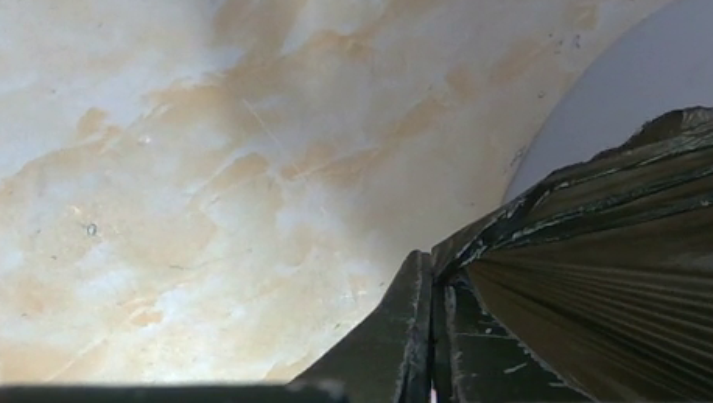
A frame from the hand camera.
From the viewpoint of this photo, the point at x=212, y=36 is 0.15 m away.
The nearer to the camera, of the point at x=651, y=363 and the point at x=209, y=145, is the point at x=651, y=363.
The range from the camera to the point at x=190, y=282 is 0.18 m.
